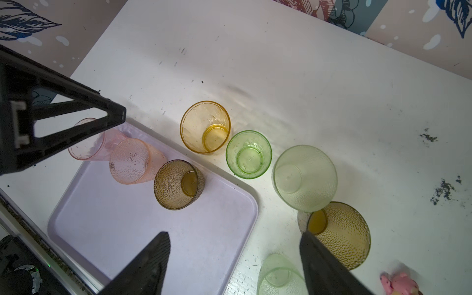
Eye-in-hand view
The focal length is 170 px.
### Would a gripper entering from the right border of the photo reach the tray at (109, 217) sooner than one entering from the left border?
no

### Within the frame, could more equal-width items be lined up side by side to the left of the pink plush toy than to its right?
yes

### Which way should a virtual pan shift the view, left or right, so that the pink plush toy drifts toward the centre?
right

